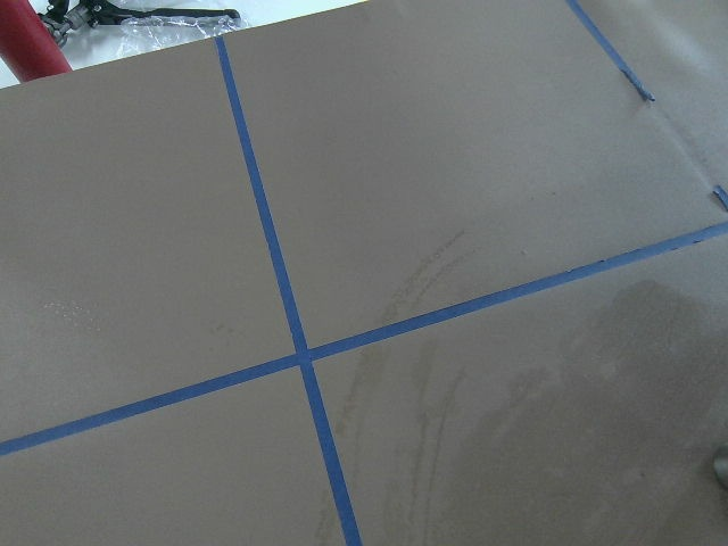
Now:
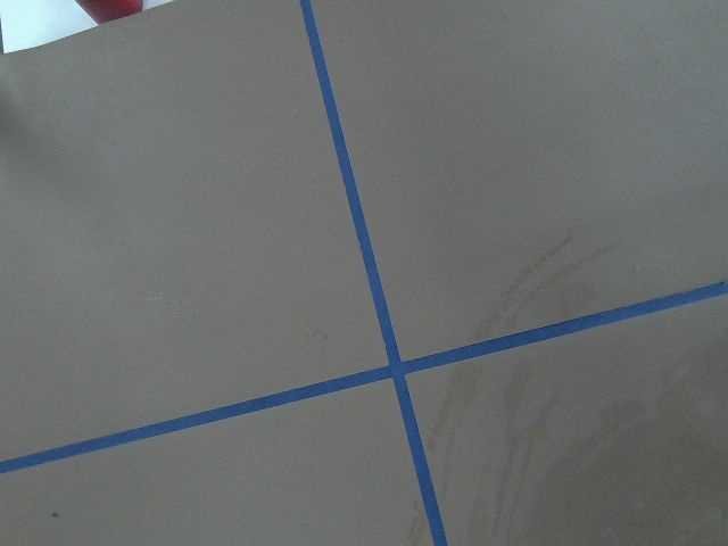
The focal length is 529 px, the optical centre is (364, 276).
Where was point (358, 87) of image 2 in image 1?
[270, 121]
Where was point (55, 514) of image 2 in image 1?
out of view
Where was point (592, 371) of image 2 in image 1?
[495, 344]
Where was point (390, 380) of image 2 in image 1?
[297, 368]
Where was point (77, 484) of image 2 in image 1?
out of view
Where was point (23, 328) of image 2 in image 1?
out of view
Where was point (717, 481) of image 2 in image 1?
[630, 441]
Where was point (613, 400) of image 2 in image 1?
[519, 371]
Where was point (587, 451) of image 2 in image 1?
[499, 422]
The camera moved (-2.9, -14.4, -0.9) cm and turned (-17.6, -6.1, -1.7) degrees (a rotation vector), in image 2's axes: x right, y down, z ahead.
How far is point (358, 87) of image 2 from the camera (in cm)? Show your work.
Same point in image 1: (270, 121)
Lens distortion: small
Without the rotation = (270, 121) rotated by (17.6, 6.1, 1.7) degrees = (326, -79)
Parallax in y = -79 - 87 = -166 px
Pixels from centre = -79 - 276 = -355 px
Depth = (focal length · move down - pixels from centre · move ahead) / parallax = (529 · (-14.4) - (-355) · (-0.9)) / (-166) = (-7617.6 - 319.5) / (-166) = -7937.1 / (-166) = 47.8 cm
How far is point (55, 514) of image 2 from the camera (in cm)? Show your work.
Same point in image 1: out of view, so can't triangulate
Depth ≈ 45.0 cm
